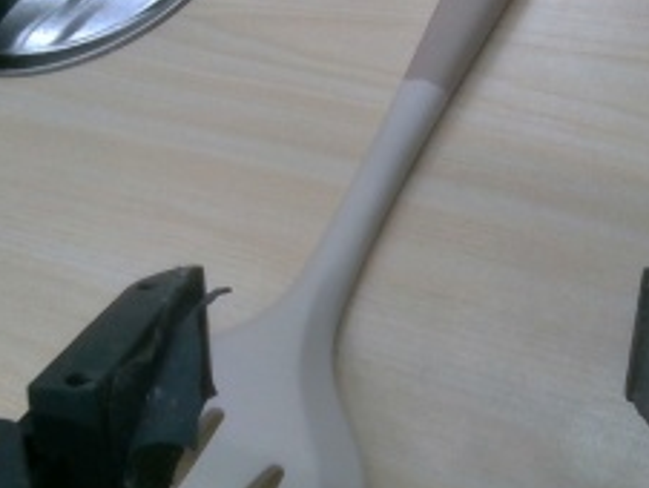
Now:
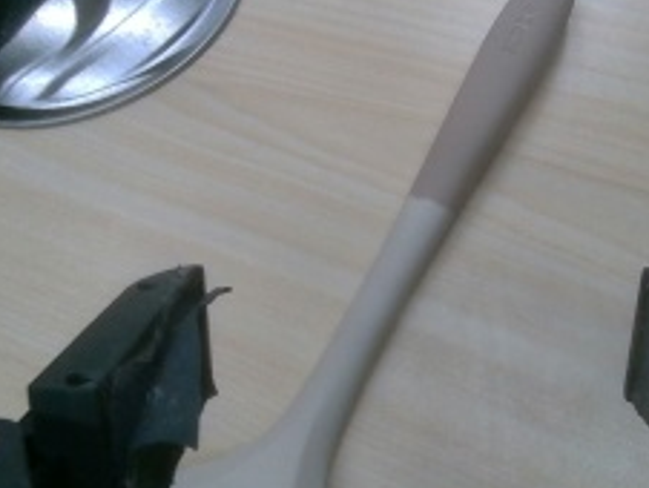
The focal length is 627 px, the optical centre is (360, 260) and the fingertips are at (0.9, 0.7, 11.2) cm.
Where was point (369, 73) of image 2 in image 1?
out of view
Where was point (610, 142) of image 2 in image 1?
[601, 21]
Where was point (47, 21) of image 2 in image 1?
out of view
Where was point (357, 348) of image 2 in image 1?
[357, 222]
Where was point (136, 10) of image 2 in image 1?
out of view
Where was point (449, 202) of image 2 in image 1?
[443, 84]
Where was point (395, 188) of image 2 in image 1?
[386, 83]
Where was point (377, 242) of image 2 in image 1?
[373, 133]
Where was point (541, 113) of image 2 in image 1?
[530, 3]
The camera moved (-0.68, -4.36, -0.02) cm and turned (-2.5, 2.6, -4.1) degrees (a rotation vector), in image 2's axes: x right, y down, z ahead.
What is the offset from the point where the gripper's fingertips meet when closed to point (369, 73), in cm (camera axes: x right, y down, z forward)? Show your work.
Match in image 1: out of view, so can't triangulate
Depth ≈ 23.1 cm
Right of the camera = (x - centre x) · depth / focal length = (369 - 360) · 23.1 / 627 = 0.3 cm
Down from the camera = (y - centre y) · depth / focal length = (73 - 260) · 23.1 / 627 = -6.9 cm
Offset = (right, down, depth) - fingertips = (0.3, -6.9, 23.1) - (0.9, 0.7, 11.2) = (-0.6, -7.6, 11.9) cm
Between the fingers? no
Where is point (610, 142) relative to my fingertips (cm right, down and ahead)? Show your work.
Match in image 1: (601, 21)
Lens distortion: small
Without the rotation = (601, 21) rotated by (2.5, -2.6, 4.1) degrees = (590, 10)
Parallax in y = 10 - 142 = -132 px
Pixels from centre = 10 - 260 = -250 px
Depth = (focal length · move down - pixels from centre · move ahead) / parallax = (627 · (-4.36) - (-250) · (-0.02)) / (-132) = (-2733.72 - 5) / (-132) = -2738.72 / (-132) = 20.7 cm
Right of the camera = (x - centre x) · depth / focal length = (610 - 360) · 20.7 / 627 = 8.3 cm
Down from the camera = (y - centre y) · depth / focal length = (142 - 260) · 20.7 / 627 = -3.9 cm
Offset = (right, down, depth) - fingertips = (8.3, -3.9, 20.7) - (0.9, 0.7, 11.2) = (7.4, -4.6, 9.5) cm
Between the fingers? no
